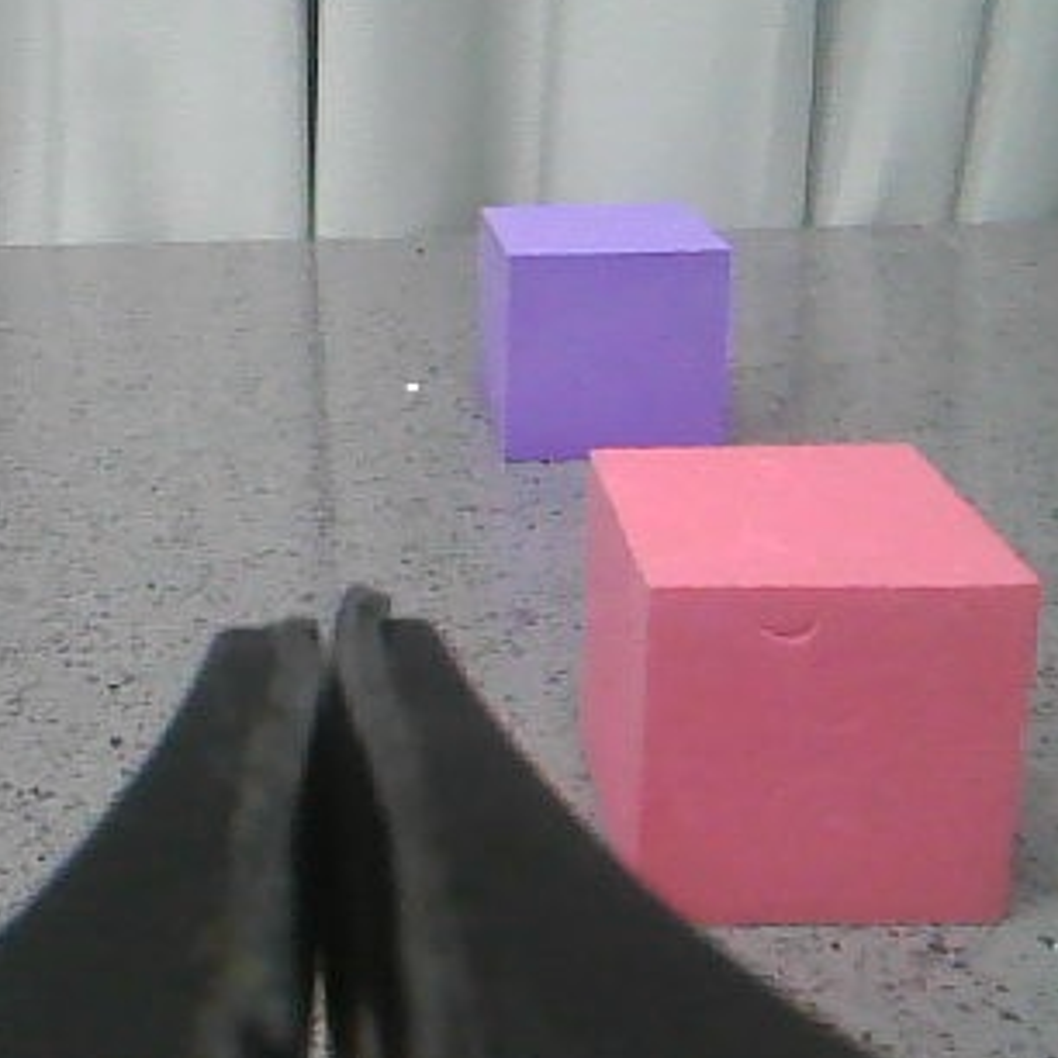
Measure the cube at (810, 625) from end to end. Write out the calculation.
Physical size ≈ 8.1 cm
Edges: (810, 447), (810, 921)
Size in the image = 921 − 447 = 474 px
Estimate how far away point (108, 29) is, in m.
0.713
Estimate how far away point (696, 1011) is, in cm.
7.0
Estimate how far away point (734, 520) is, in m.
0.281
